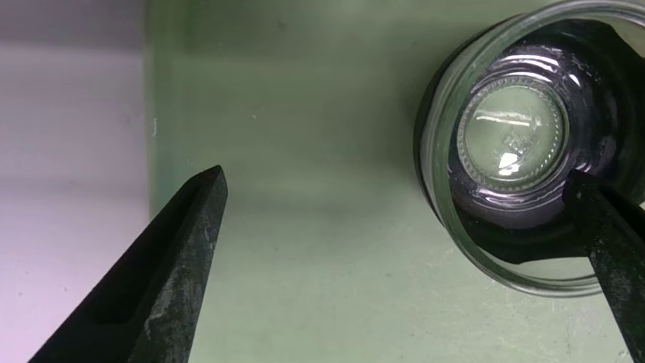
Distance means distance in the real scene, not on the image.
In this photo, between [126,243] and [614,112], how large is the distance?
0.170 meters

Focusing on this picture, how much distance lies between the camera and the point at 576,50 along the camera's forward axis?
12.9 cm

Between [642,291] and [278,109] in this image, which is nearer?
[642,291]

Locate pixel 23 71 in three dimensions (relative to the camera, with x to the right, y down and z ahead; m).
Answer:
(-0.098, -0.036, 0.159)

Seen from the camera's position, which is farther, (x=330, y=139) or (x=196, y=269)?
(x=330, y=139)

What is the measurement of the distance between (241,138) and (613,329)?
0.164 meters

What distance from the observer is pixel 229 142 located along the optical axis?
0.523 ft

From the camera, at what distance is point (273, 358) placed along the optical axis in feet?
0.578

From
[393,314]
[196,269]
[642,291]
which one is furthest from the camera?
[393,314]

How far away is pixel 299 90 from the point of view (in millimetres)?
155

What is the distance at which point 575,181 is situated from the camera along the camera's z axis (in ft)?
0.363

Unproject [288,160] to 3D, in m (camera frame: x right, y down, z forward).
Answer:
(-0.012, -0.007, 0.160)

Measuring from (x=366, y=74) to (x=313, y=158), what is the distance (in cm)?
3.4

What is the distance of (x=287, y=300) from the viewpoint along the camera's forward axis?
0.562 feet

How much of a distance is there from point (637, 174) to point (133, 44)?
0.163 m

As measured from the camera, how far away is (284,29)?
151mm

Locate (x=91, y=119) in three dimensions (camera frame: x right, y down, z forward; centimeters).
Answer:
(-7.8, -2.1, 16.1)

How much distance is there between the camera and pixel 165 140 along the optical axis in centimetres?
16.0

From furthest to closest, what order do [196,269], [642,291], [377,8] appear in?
[377,8] > [196,269] > [642,291]

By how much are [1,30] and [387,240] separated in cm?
14.6

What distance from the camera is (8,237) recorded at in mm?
171

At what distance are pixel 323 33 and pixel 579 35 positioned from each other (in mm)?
78
